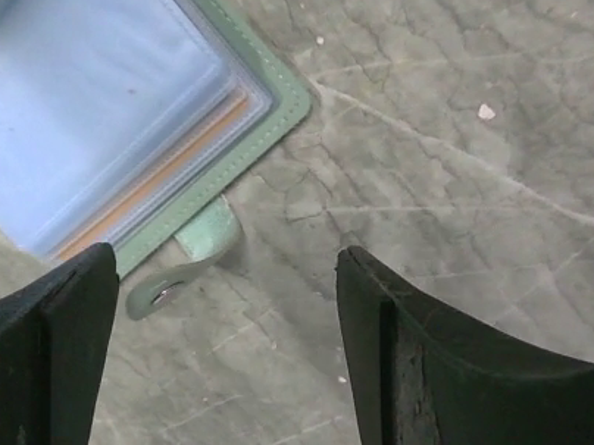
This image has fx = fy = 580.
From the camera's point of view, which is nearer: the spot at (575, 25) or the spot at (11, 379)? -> spot at (11, 379)
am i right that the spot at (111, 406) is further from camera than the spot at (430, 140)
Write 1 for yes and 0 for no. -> 1
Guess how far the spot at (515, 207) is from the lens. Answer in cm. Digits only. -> 16.4
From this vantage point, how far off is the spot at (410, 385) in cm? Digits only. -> 8.9
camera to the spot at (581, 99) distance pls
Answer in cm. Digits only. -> 15.1
